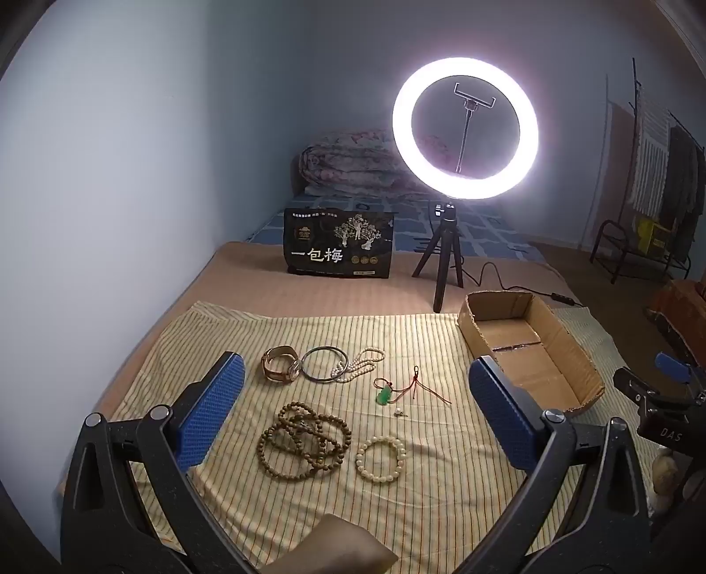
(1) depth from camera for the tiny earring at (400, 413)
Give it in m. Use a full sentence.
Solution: Seen from the camera, the tiny earring at (400, 413) lies at a depth of 0.316 m.
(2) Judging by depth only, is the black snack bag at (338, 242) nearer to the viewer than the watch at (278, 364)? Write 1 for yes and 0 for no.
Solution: 0
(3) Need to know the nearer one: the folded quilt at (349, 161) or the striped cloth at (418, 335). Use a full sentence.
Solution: For the folded quilt at (349, 161) versus the striped cloth at (418, 335), closer to the camera is the striped cloth.
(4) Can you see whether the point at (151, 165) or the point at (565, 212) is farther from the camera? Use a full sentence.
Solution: Looking at the point at (151, 165) and the point at (565, 212), the one further back is the point at (565, 212).
